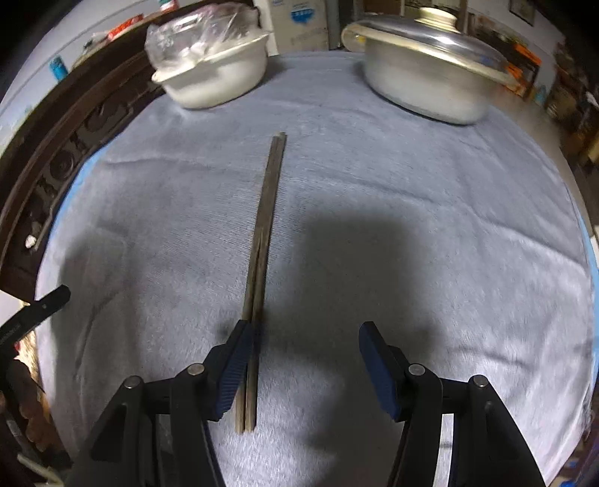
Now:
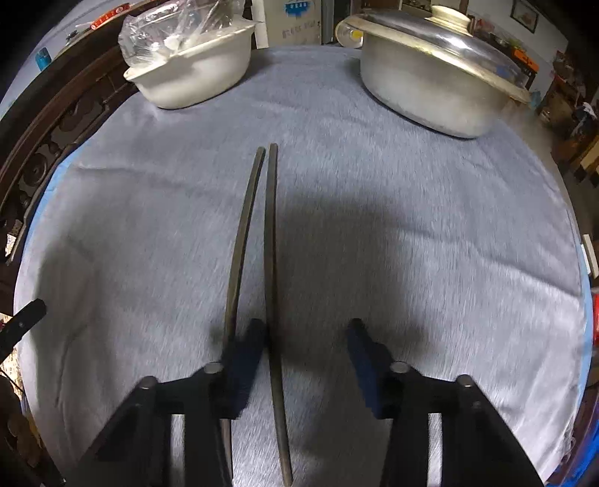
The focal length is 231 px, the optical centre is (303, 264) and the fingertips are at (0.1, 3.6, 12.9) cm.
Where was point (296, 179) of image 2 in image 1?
[314, 159]
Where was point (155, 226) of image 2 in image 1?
[188, 202]
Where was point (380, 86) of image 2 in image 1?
[382, 83]
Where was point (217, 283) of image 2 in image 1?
[248, 240]
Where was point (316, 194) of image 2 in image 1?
[330, 168]
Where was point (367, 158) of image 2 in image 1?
[373, 142]
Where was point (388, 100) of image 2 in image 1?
[389, 94]
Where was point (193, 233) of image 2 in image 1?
[225, 204]
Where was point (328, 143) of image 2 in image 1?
[339, 131]
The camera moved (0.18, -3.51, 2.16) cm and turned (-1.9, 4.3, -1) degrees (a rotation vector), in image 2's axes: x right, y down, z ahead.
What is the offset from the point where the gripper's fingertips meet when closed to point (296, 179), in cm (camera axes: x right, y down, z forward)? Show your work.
Same point in image 1: (314, 159)
Lens distortion: too large to triangulate
Depth by eye ≈ 16.7 cm
Right of the camera ≈ -0.5 cm
Down from the camera ≈ -6.4 cm
From the fingertips = (right, down, depth) − fingertips = (-0.5, -6.4, 16.7) − (0.1, 3.6, 12.9) = (-0.6, -10.0, 3.8) cm
Is that point where the fingertips would close? no
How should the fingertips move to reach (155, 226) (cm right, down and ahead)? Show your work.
Same point in image 1: (188, 202)
Lens distortion: too large to triangulate
Depth by eye ≈ 15.7 cm
Right of the camera ≈ -12.0 cm
Down from the camera ≈ -3.0 cm
From the fingertips = (right, down, depth) − fingertips = (-12.0, -3.0, 15.7) − (0.1, 3.6, 12.9) = (-12.1, -6.6, 2.8) cm
Is that point where the fingertips would close? no
